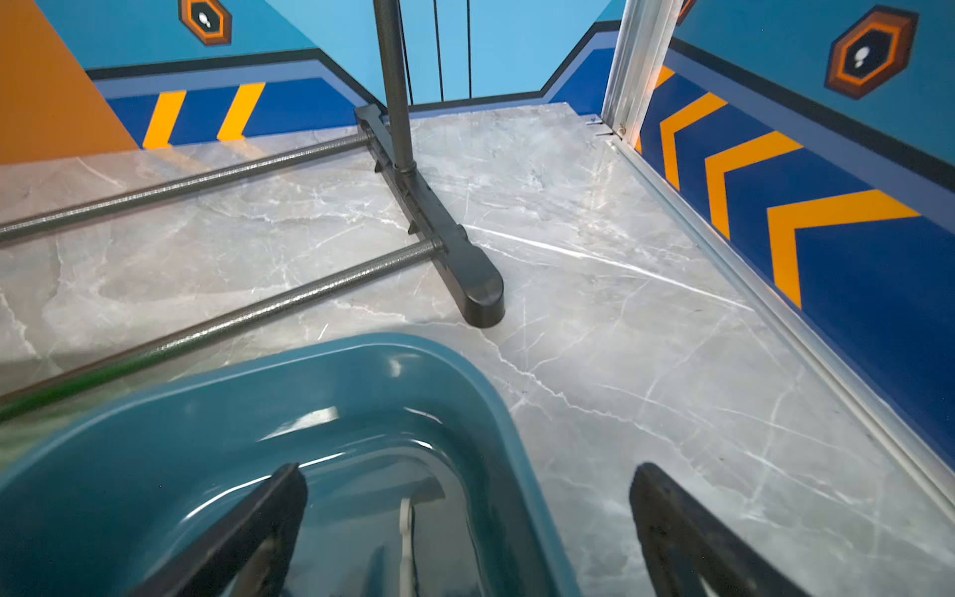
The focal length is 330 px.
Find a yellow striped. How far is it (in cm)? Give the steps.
Location: (246, 96)
Edge pixels: (229, 140), (251, 83)
Size in pixels = sqrt((251 - 229)^2 + (140 - 83)^2) = 61 px
Real size ≈ 6.9 cm
Depth = focal length * real size / size in pixels = 330 * 6.9 / 61 = 37.3 cm
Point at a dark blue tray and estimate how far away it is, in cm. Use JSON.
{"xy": [393, 421], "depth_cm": 15.7}
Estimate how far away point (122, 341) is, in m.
0.219
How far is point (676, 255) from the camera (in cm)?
25.4
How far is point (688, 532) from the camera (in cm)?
7.0
